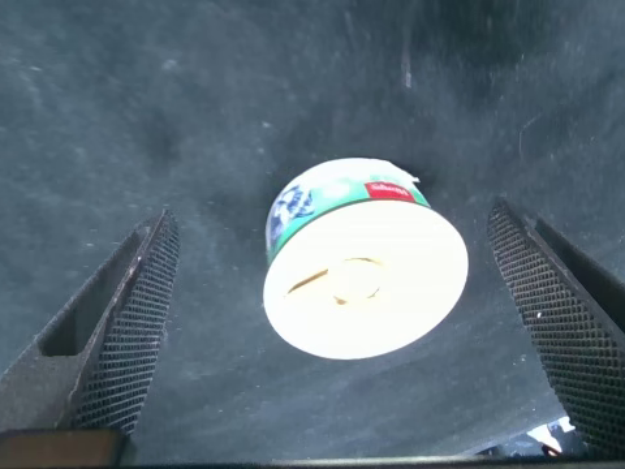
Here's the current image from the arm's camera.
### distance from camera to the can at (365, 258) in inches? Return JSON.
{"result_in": 5}

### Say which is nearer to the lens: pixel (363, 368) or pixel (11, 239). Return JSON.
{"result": "pixel (11, 239)"}

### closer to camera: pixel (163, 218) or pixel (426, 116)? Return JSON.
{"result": "pixel (163, 218)"}

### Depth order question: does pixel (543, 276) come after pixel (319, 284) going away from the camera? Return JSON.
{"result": false}

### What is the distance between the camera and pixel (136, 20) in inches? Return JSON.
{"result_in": 4}

